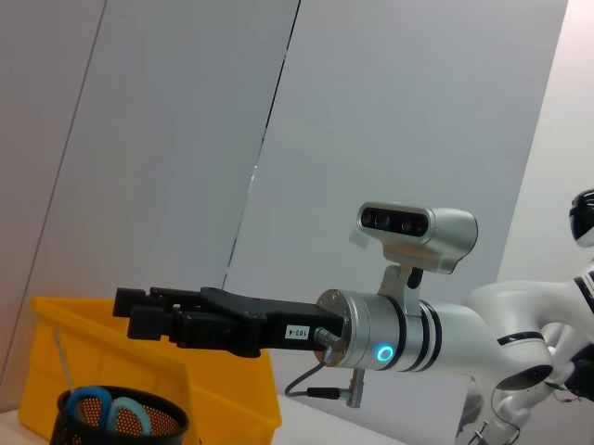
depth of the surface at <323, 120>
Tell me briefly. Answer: 913 millimetres from the camera.
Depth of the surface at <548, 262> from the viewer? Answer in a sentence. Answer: Its depth is about 2418 millimetres.
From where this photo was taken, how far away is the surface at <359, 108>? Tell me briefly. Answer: 897 millimetres or so.
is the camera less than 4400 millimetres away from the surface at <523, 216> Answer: yes
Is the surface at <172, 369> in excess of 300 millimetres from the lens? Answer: yes
